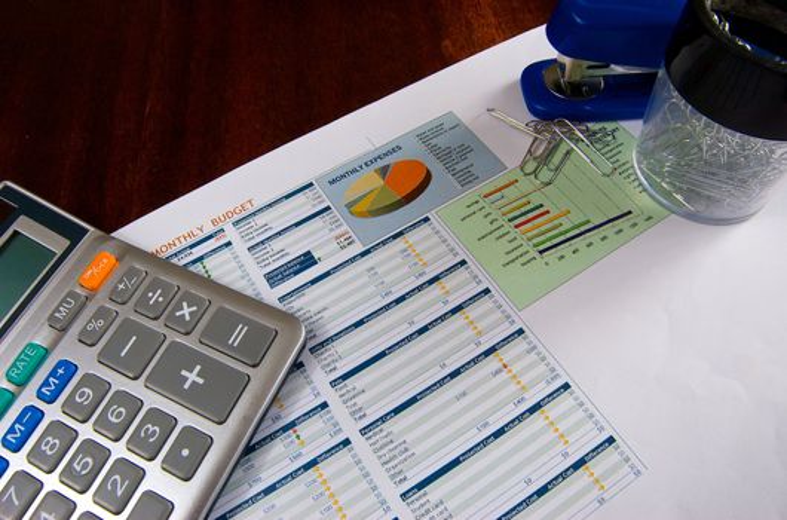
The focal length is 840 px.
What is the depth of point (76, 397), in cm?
22.0
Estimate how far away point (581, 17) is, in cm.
24.2
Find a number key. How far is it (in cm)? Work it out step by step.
Position in the image: (118, 486)
Edge pixels: (103, 507), (134, 464)
Span in the image = sqrt((134 - 103)^2 + (507 - 464)^2) = 53 px
True span ≈ 1.3 cm
Depth = focal length * true span / span in the image = 840 * 1.3 / 53 = 20.6 cm
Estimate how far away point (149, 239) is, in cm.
25.1
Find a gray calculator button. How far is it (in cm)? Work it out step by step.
Position in the image: (196, 381)
Edge pixels: (155, 364), (236, 398)
Span in the image = sqrt((236 - 155)^2 + (398 - 364)^2) = 88 px
True span ≈ 2.3 cm
Depth = focal length * true span / span in the image = 840 * 2.3 / 88 = 22.0 cm
